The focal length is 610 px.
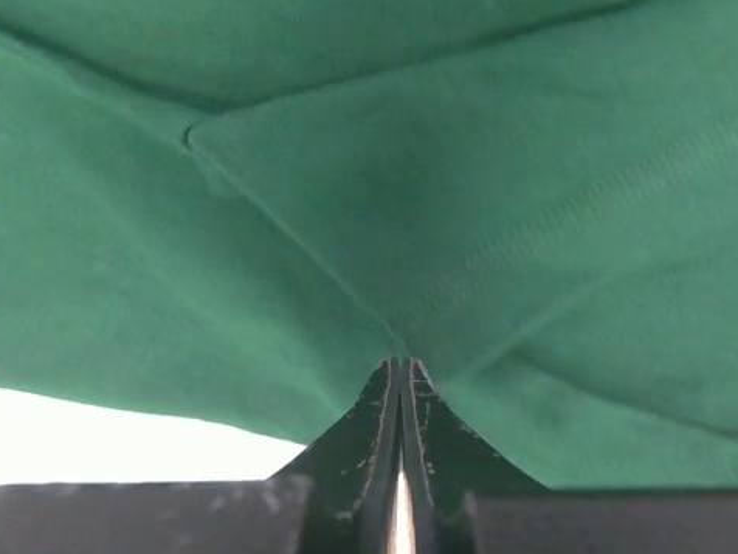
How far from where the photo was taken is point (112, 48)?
0.17 meters

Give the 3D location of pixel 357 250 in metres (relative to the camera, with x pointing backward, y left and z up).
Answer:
(-0.165, 0.003, 0.007)

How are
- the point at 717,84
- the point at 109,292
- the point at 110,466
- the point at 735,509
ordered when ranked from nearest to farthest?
1. the point at 735,509
2. the point at 717,84
3. the point at 109,292
4. the point at 110,466

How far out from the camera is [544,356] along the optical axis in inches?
6.67

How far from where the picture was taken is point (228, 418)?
7.84 inches

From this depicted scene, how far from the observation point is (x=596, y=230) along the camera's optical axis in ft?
0.49

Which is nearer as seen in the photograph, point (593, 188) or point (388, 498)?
point (388, 498)

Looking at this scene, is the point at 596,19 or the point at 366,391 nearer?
the point at 366,391

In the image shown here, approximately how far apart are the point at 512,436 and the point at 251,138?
11.0cm

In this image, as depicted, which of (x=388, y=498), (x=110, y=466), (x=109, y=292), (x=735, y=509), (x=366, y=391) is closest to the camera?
(x=735, y=509)

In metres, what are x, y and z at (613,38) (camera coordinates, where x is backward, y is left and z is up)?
(-0.142, -0.058, 0.057)

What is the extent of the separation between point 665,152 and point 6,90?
6.89 inches

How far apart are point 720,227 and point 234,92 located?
0.13m

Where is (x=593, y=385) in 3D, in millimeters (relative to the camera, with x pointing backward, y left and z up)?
(-171, -65, -31)

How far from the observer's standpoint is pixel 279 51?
0.533 ft

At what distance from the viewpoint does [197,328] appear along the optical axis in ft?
0.61

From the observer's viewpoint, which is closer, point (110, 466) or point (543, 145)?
point (543, 145)

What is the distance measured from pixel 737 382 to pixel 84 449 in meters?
0.22

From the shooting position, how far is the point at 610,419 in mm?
170

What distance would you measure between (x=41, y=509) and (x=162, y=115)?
0.486 feet

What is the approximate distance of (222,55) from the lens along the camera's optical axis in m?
0.16

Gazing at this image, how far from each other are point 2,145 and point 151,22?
5.8cm

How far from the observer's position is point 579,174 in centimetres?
14.9
